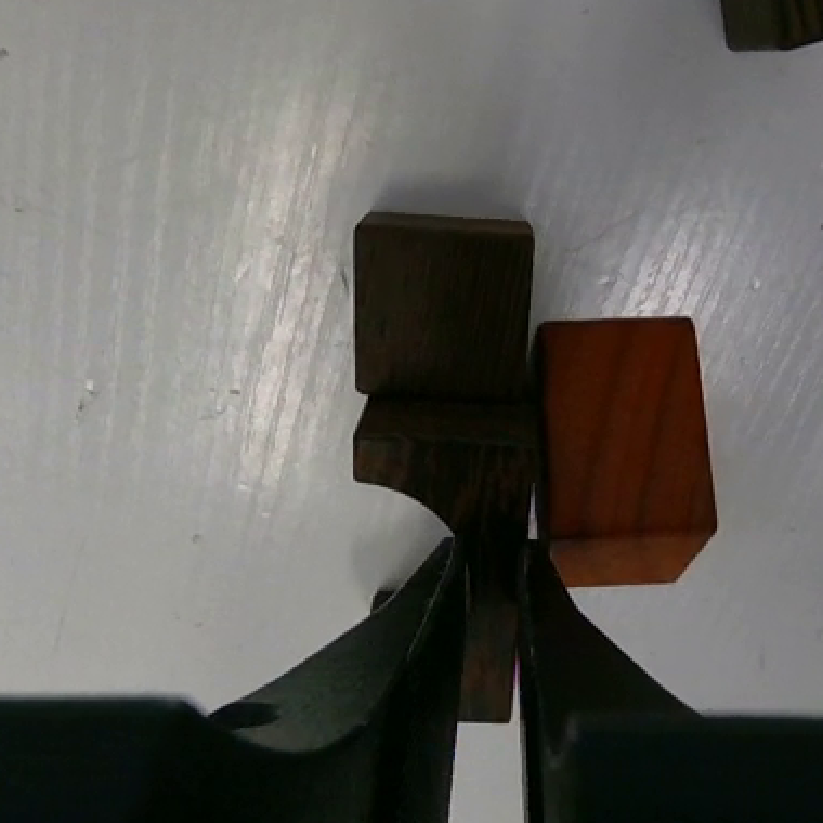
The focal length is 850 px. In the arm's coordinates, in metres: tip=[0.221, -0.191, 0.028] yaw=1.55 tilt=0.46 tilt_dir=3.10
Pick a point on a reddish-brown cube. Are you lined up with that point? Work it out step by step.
Reddish-brown cube: pixel (622, 440)
Going straight down, the gripper lands at: (489, 554)
Offset right in the picture ≈ 0.024 m
Offset up in the picture ≈ 0.018 m
Picture right, in the arm's axes = (cos(yaw), sin(yaw)) = (cos(1.55), sin(1.55)) = (0.021, 1.000)
Picture up, in the arm's axes = (-sin(yaw), cos(yaw)) = (-1.000, 0.021)
Move = offset right × picture right + offset up × picture up = 0.024 × (0.021, 1.000) + 0.018 × (-1.000, 0.021) = (-0.017, 0.024) m
New position = tip + move = (0.221, -0.191) + (-0.017, 0.024) = (0.204, -0.167) m
Length of the move = √((-0.017)² + 0.024²) = 0.029 m
Lined up (within 0.02 m)? 0.029 ≥ 0.02, so no
